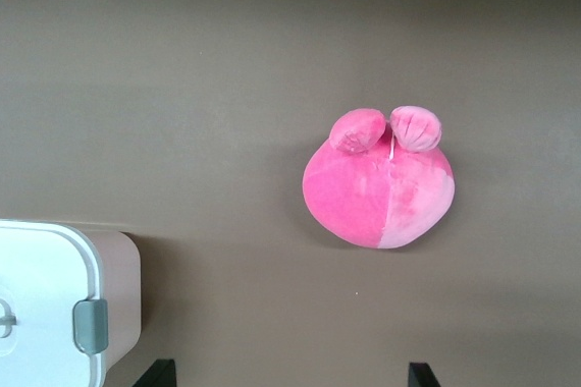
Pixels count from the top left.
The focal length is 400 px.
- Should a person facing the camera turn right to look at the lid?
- yes
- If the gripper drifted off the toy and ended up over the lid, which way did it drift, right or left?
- left
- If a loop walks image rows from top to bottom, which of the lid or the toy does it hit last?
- the lid
